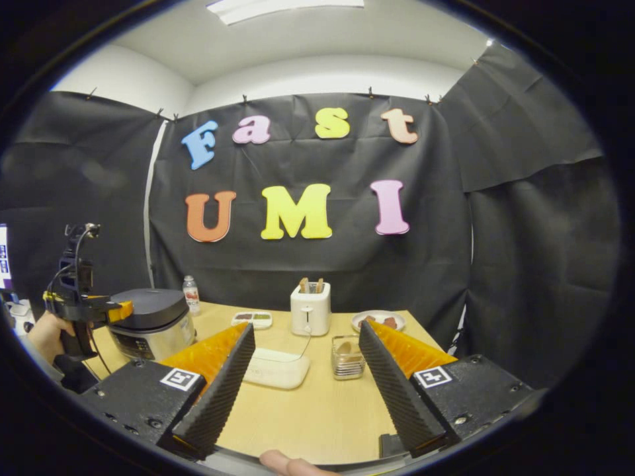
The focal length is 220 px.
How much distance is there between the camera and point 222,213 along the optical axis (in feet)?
3.383

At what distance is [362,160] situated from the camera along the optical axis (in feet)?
3.448

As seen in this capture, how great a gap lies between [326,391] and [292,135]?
50.75 inches

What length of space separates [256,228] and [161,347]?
0.784m

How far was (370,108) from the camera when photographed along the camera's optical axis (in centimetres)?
107.3

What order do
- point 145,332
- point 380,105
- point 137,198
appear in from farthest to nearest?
point 380,105 → point 137,198 → point 145,332

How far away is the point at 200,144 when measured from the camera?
1.018 m

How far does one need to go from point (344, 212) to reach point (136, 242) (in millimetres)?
1192

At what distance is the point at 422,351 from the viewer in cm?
9.4

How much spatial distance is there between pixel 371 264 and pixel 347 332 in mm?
423

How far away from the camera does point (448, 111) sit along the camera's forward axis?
3.066 feet

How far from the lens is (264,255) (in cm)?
103.3

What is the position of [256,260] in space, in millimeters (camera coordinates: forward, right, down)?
(1030, -303, 130)

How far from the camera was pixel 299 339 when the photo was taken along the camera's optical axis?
62.6 cm

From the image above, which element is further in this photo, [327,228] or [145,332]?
[327,228]

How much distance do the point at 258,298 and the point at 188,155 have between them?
1.023m

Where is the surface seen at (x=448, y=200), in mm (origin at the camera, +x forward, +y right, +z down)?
(975, 705, -229)

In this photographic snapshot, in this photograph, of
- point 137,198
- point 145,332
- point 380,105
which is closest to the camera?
point 145,332

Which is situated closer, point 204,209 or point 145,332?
point 145,332

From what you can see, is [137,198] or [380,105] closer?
[137,198]

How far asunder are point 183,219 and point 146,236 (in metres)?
0.277

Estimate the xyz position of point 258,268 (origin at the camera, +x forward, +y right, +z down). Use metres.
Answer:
(1.027, -0.292, 0.175)

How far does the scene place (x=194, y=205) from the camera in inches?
39.54
